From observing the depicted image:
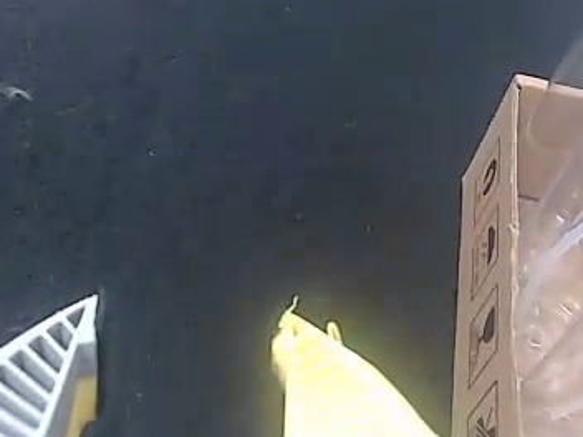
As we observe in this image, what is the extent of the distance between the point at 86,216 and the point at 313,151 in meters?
0.098

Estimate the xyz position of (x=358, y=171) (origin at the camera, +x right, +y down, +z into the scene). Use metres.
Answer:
(0.027, -0.019, 0.309)

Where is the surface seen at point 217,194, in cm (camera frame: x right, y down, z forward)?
(-2.8, -0.9, 28.6)

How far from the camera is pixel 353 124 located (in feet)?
1.069

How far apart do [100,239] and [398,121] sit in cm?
14.2

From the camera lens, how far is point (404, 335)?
0.265m

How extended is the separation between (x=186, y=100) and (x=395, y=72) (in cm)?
10.1

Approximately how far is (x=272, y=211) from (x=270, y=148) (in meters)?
0.033

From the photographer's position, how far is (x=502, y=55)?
37.8 cm

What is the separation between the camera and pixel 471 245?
0.911 ft

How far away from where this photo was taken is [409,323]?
0.880 feet

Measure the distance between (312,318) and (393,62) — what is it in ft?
0.495

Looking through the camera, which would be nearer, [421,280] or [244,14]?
[421,280]

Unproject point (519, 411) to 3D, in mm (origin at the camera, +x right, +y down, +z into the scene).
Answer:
(52, 45, 190)

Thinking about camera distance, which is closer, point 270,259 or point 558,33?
point 270,259

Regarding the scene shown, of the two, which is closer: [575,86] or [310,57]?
[575,86]

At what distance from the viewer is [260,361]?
24.6 cm

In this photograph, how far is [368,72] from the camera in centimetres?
35.1

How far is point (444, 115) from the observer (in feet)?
1.120

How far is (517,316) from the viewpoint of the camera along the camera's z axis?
0.215 meters

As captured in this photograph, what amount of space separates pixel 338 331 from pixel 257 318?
0.090ft
